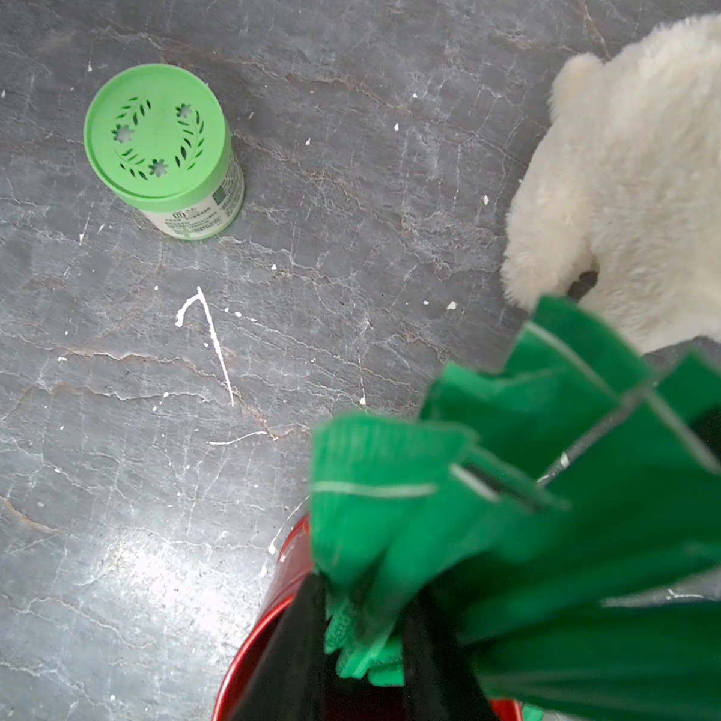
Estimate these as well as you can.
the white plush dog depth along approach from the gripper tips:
118 millimeters.
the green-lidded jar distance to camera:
197 millimeters.
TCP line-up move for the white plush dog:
114 millimeters to the right, 68 millimeters up.
